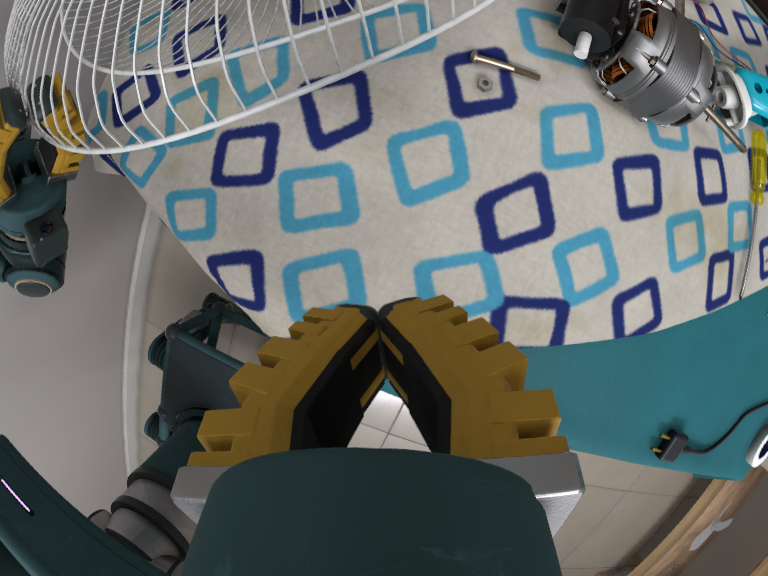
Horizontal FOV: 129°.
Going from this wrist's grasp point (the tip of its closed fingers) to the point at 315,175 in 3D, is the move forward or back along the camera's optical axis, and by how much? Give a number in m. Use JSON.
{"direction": "forward", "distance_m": 0.103}

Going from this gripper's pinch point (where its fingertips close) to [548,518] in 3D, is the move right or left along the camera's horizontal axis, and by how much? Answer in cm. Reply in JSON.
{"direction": "right", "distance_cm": 3.2}

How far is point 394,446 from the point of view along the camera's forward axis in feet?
3.573

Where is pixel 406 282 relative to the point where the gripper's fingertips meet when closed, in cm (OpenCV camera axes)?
(1.6, -2.6, 11.3)

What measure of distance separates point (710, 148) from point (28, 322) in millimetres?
1252

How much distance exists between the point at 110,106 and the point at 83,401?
43.60 inches

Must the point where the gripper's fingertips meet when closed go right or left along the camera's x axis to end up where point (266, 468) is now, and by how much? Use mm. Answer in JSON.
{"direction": "left", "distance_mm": 16}

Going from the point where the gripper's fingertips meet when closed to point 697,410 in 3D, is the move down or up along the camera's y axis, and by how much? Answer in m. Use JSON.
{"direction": "down", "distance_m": 0.108}

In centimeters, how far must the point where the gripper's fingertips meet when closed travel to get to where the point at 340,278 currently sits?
12.1

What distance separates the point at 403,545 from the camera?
0.030 metres

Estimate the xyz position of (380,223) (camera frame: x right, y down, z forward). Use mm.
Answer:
(-2, -43, 223)

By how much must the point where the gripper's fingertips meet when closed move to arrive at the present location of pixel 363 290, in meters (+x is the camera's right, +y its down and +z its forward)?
(-0.013, -0.021, 0.115)

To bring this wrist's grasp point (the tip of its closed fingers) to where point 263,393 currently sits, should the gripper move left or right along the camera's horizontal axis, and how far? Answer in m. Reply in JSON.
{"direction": "left", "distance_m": 0.030}

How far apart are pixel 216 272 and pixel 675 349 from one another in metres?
0.397

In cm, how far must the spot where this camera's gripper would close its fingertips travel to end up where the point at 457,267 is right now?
12.6

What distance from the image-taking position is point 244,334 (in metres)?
1.043

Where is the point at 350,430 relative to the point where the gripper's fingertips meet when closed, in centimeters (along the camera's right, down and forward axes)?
(-1.0, 2.2, -1.6)

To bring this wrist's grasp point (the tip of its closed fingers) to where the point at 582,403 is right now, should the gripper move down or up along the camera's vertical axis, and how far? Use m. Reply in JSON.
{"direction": "down", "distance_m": 0.074}

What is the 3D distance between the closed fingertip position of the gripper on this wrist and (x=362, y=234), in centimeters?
12.4

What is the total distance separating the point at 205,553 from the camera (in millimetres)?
32
